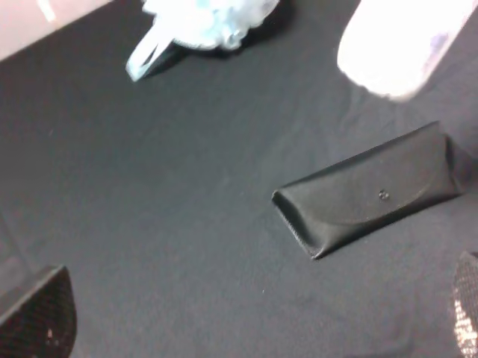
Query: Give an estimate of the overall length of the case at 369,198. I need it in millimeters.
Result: It's about 181 mm long.
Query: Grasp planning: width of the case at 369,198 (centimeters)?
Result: About 7.0 cm, judging by the image.
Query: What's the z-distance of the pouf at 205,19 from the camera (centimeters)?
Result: Looks like 48.4 cm.
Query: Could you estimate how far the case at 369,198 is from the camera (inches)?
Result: About 16.4 in from the camera.
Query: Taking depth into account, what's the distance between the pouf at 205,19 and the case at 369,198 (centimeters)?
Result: About 25.4 cm, straight-line.
